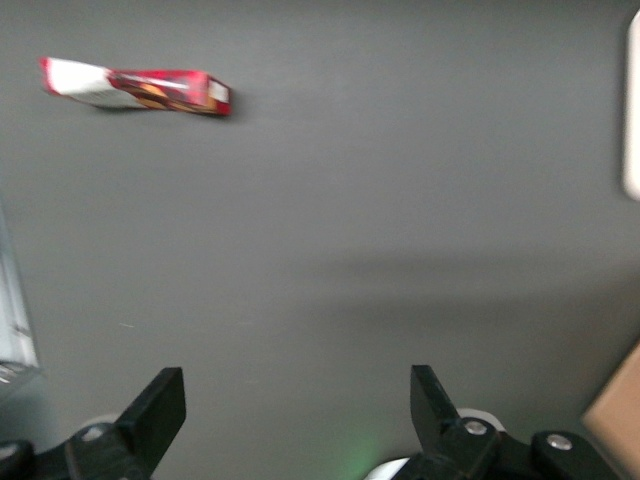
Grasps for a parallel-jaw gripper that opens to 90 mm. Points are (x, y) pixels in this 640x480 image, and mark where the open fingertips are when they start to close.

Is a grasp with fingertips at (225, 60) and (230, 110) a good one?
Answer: No

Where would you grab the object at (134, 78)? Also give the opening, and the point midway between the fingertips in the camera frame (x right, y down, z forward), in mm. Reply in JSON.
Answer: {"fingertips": [[128, 55], [141, 110]], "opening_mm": 67, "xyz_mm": [-242, -209, 496]}

